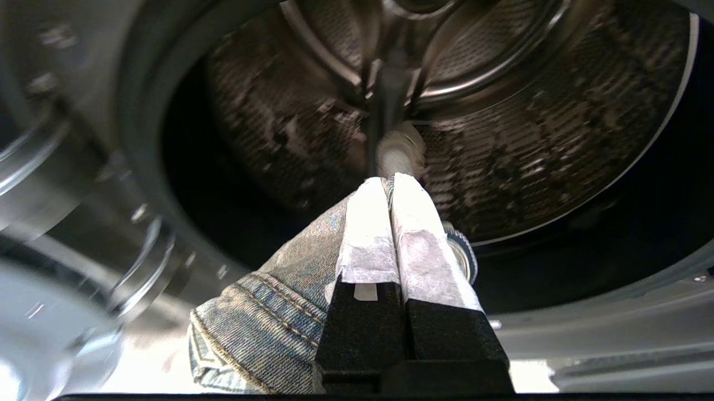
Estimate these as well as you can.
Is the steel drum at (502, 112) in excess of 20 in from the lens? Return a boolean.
True
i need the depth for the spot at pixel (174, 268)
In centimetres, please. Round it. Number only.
36
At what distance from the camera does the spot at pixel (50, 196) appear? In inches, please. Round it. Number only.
9
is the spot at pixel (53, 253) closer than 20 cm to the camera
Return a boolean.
False
